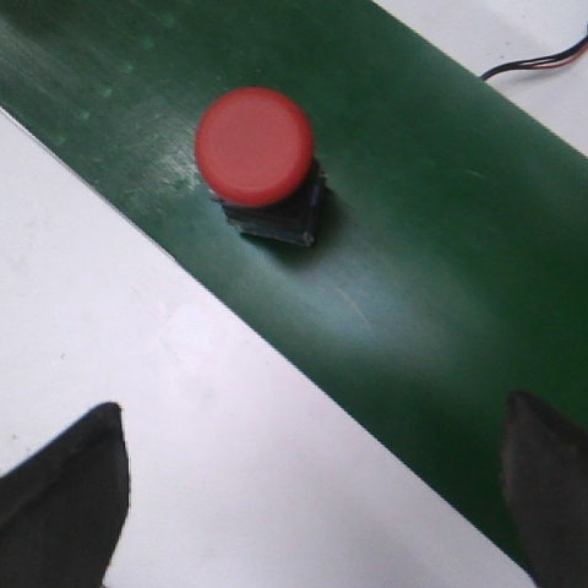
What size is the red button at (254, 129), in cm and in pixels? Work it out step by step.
Real size ≈ 4.0 cm
Opposite edges: (254, 87), (254, 206)
Size in the image = 206 - 87 = 119 px
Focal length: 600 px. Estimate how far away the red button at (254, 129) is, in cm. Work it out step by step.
Distance = focal length * real size / size in the image = 600 * 4.0 / 119 = 20.2 cm
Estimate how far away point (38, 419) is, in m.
0.327
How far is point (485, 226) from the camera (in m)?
0.254
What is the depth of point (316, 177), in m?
0.222
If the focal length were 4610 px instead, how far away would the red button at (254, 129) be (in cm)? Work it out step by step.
Distance = focal length * real size / size in the image = 4610 * 4.0 / 119 = 155.0 cm
